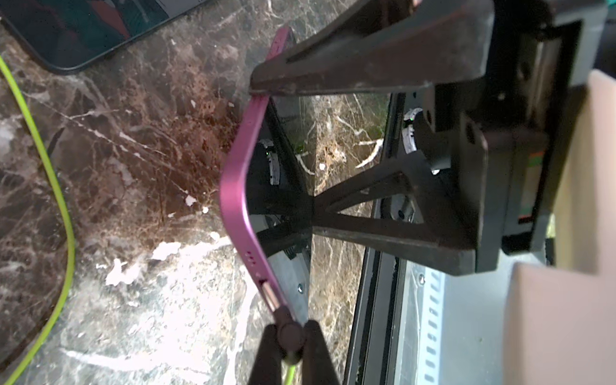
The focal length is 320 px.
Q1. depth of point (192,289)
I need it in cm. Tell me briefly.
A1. In this image, the depth of point (192,289) is roughly 18.0 centimeters.

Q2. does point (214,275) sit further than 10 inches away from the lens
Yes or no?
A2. No.

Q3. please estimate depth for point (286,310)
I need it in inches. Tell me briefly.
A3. The estimated depth of point (286,310) from the camera is 3.8 inches.

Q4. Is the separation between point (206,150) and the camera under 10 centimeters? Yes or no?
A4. No.

